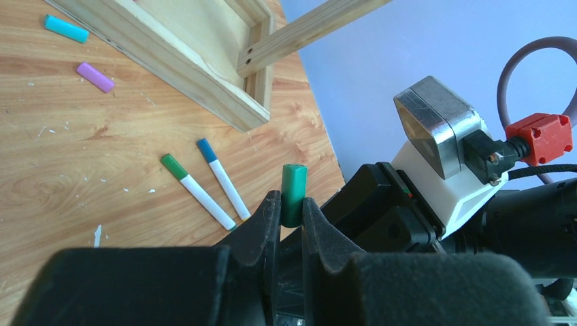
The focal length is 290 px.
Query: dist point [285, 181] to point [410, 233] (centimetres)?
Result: 6.8
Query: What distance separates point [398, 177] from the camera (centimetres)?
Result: 18.0
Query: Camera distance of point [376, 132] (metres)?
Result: 0.726
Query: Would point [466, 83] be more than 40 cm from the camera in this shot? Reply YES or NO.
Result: YES
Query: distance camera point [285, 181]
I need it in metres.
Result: 0.141
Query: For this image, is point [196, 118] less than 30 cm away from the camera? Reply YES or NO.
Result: NO
